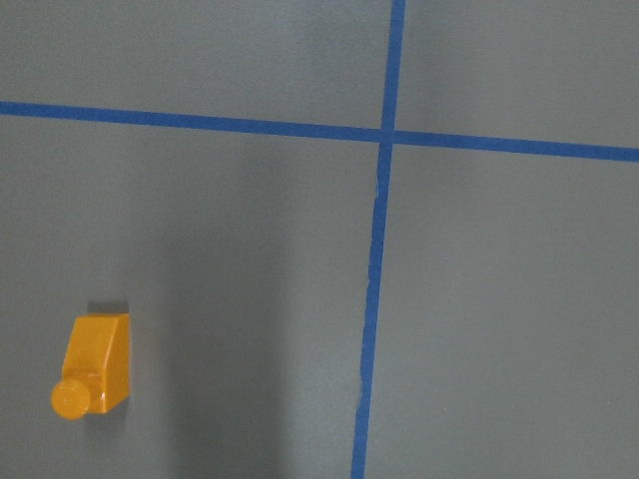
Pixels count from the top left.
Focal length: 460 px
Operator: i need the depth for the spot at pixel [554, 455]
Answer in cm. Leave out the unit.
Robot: 34.9
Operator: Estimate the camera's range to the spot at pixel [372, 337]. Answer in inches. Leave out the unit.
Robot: 13.7
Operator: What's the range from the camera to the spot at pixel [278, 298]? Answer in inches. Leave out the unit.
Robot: 13.8
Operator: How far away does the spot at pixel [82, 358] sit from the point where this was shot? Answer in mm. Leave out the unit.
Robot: 319
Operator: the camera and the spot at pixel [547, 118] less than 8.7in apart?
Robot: Nope.
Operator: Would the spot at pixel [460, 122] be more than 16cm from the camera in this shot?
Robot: Yep.
